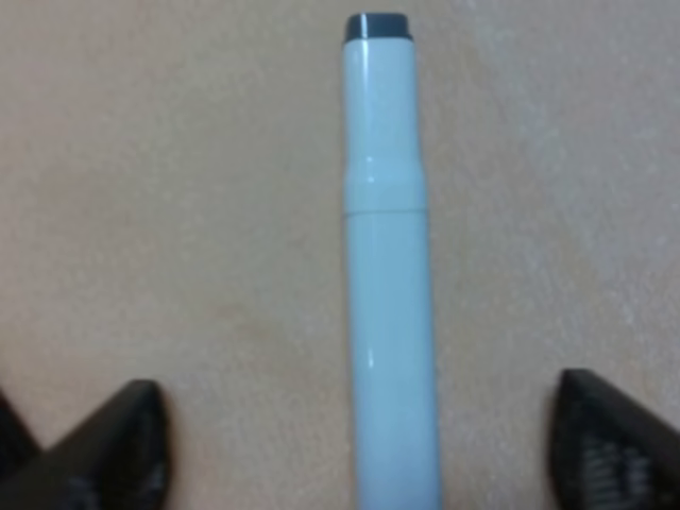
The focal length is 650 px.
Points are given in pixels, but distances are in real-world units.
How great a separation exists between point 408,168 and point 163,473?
6.9cm

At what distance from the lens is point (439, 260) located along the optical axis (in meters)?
0.123

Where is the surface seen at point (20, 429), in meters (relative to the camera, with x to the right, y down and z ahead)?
(-0.056, 0.031, 0.115)

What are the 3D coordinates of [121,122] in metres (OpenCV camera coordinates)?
(-0.040, -0.024, 0.119)

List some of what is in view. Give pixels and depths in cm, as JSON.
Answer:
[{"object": "pen", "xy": [388, 267], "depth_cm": 11.6}]

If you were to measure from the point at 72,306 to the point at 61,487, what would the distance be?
0.138ft

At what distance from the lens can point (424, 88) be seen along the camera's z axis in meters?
0.123

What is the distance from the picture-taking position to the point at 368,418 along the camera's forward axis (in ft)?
0.383

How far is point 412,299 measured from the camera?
0.383ft

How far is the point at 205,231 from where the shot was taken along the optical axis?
0.119 m

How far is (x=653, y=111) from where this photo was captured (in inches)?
4.95

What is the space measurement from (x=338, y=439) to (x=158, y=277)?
0.045m

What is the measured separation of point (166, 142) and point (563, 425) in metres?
0.088

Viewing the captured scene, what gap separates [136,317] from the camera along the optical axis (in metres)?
0.118

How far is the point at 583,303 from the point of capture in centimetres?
12.5
